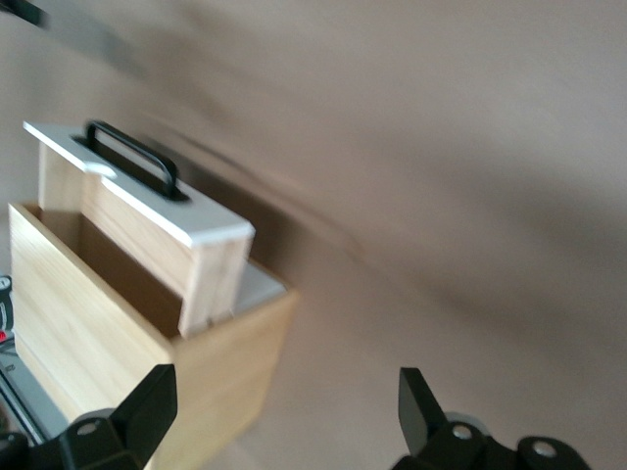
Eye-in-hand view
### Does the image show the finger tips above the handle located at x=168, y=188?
no

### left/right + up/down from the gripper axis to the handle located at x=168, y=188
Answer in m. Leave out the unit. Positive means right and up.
-0.14, 0.08

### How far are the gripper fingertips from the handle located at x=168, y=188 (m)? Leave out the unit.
0.29

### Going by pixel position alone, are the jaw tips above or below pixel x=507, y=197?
below

